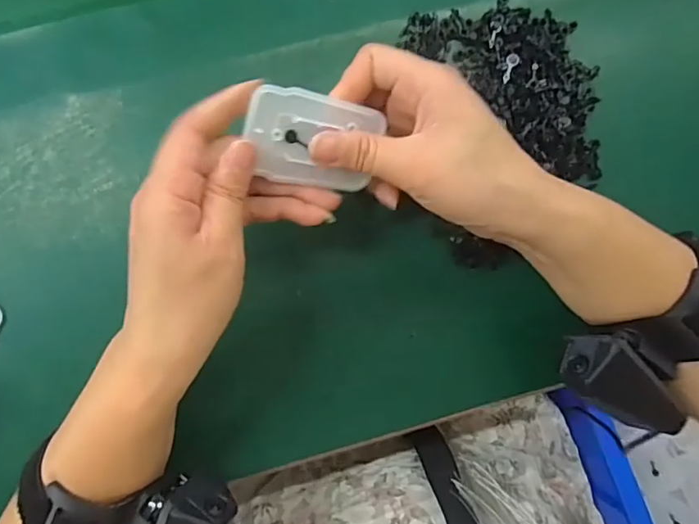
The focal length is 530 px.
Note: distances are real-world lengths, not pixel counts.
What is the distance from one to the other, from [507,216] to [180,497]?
19.7 centimetres

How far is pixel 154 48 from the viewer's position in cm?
31.0

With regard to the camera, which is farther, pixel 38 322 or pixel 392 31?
pixel 392 31

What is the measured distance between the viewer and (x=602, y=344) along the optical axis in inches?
10.81

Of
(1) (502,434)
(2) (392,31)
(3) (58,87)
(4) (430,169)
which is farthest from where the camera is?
(1) (502,434)

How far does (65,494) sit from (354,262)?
190 millimetres

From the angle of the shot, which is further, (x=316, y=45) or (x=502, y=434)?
(x=502, y=434)

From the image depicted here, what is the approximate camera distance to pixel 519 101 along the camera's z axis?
33.7 centimetres

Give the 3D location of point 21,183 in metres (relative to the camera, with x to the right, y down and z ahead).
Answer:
(-0.197, -0.047, 0.299)

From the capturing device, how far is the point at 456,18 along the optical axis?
336mm

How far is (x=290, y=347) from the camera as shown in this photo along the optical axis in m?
0.32

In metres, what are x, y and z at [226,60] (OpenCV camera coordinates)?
(-0.077, -0.125, 0.314)

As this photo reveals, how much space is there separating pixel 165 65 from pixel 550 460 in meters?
0.43

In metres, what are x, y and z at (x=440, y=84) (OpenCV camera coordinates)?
(0.041, -0.081, 0.239)

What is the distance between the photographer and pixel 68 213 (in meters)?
0.30

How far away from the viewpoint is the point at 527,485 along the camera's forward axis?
417 mm

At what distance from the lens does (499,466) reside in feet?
1.36

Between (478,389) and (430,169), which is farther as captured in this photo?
(478,389)

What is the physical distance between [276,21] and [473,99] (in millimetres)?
150

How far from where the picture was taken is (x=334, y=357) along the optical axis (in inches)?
12.86

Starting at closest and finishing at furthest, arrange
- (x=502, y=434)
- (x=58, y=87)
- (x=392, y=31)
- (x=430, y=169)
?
1. (x=430, y=169)
2. (x=58, y=87)
3. (x=392, y=31)
4. (x=502, y=434)

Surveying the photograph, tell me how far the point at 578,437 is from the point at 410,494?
247 millimetres

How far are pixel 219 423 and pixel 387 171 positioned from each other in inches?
6.59
